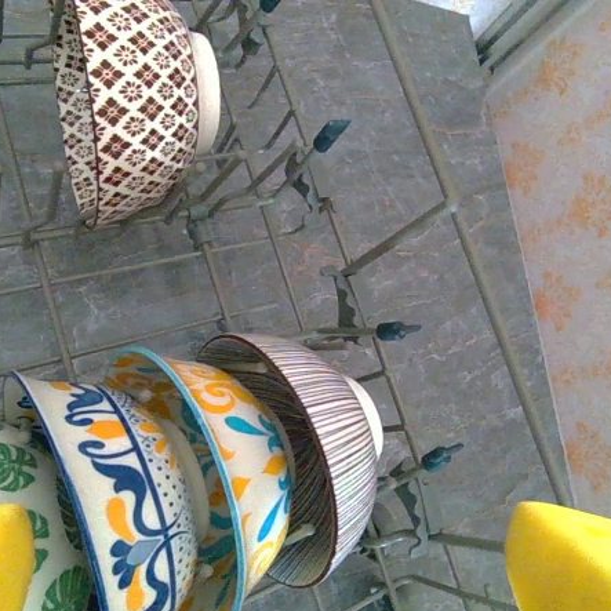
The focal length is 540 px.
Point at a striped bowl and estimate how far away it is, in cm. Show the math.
Position in the image: (313, 400)
Endpoints: (265, 336), (340, 561)
Span in pixels = √((340 − 265)² + (561 − 336)²) = 237 px
Real span ≈ 9.1 cm
Depth = focal length × real span / span in pixels = 540 × 9.1 / 237 = 20.7 cm
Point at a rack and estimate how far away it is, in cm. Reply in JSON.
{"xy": [243, 37], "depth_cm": 32.0}
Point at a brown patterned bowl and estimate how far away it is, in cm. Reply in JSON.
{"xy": [123, 58], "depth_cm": 19.5}
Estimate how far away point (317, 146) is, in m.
0.269
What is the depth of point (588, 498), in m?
0.469
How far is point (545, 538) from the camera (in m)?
0.081
